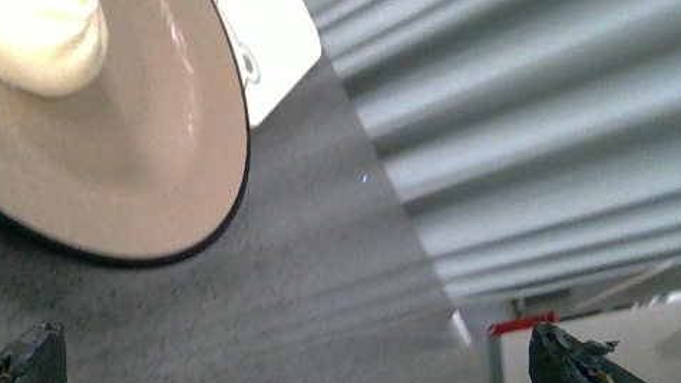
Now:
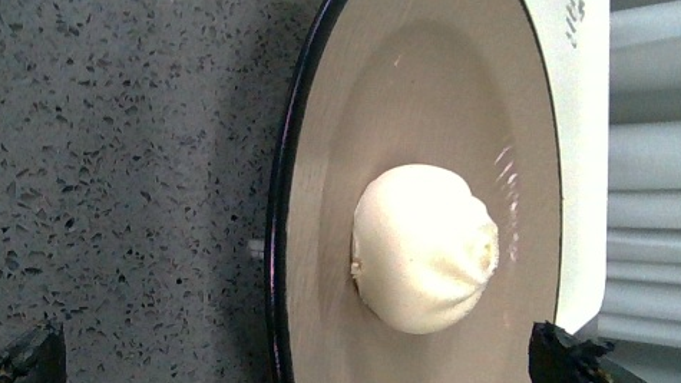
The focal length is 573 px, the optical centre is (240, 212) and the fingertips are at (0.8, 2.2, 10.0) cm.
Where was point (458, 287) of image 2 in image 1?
[72, 27]
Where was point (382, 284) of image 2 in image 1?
[5, 58]
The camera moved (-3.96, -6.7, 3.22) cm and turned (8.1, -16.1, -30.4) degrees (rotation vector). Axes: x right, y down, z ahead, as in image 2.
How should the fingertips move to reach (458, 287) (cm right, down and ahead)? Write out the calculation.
Match in image 1: (72, 27)
Lens distortion: small
Corrected for the turn = (72, 27) rotated by (-8.1, 16.1, 30.4) degrees = (322, 98)
Parallax in y = 98 - 287 = -189 px
Pixels from centre = 98 - 212 = -114 px
Depth = (focal length * move down - pixels from centre * move ahead) / parallax = (573 * (-6.7) - (-114) * 3.22) / (-189) = (-3839.1 - (-367.08)) / (-189) = -3472.02 / (-189) = 18.4 cm
Right of the camera = (x - centre x) * depth / focal length = (458 - 240) * 18.4 / 573 = 7.0 cm
Down from the camera = (y - centre y) * depth / focal length = (287 - 212) * 18.4 / 573 = 2.4 cm
Offset = (right, down, depth) - fingertips = (7.0, 2.4, 18.4) - (0.8, 2.2, 10.0) = (6.2, 0.2, 8.4) cm
Between the fingers? no
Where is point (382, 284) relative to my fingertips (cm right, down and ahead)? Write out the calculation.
Match in image 1: (5, 58)
Lens distortion: small
Corrected for the turn = (5, 58) rotated by (-8.1, 16.1, 30.4) degrees = (254, 96)
Parallax in y = 96 - 284 = -188 px
Pixels from centre = 96 - 212 = -116 px
Depth = (focal length * move down - pixels from centre * move ahead) / parallax = (573 * (-6.7) - (-116) * 3.22) / (-188) = (-3839.1 - (-373.52)) / (-188) = -3465.58 / (-188) = 18.4 cm
Right of the camera = (x - centre x) * depth / focal length = (382 - 240) * 18.4 / 573 = 4.6 cm
Down from the camera = (y - centre y) * depth / focal length = (284 - 212) * 18.4 / 573 = 2.3 cm
Offset = (right, down, depth) - fingertips = (4.6, 2.3, 18.4) - (0.8, 2.2, 10.0) = (3.8, 0.1, 8.4) cm
Between the fingers? no
